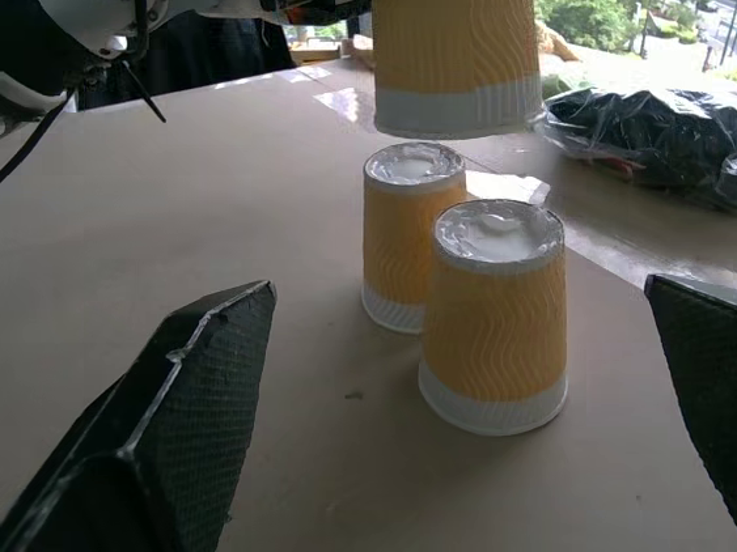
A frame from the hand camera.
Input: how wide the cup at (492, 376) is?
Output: 5.8 centimeters
